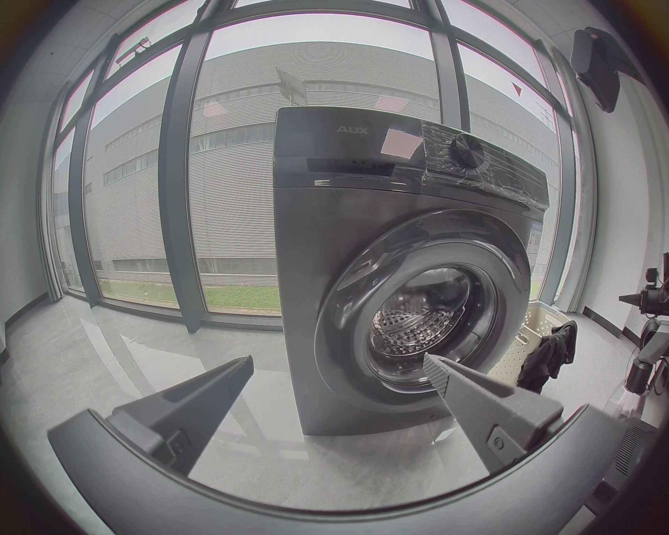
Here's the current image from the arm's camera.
Relative to the camera, the surface at (436, 143) sits at a depth of 0.213 m.
The estimated depth of the surface at (326, 307) from the camera is 0.256 m.
The depth of the surface at (425, 161) is 0.217 m.
Between the surface at (308, 271) and the surface at (188, 156), the lens is nearest to the surface at (308, 271).
